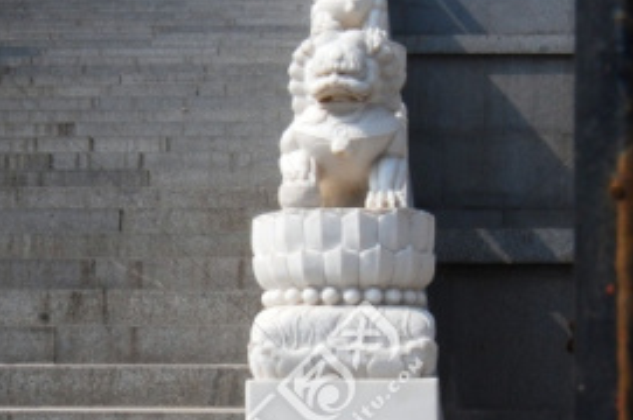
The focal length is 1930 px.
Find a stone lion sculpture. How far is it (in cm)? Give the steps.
Pixel: (346, 124)
Opposite edges: (342, 206), (351, 31)
Apparent size = sqrt((351 - 342)^2 + (206 - 31)^2) = 175 px
Physical size: about 32.0 cm
Depth = focal length * physical size / apparent size = 1930 * 32.0 / 175 = 352.9 cm
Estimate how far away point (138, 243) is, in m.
4.66
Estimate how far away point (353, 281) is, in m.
3.28
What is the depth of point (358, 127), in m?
3.50
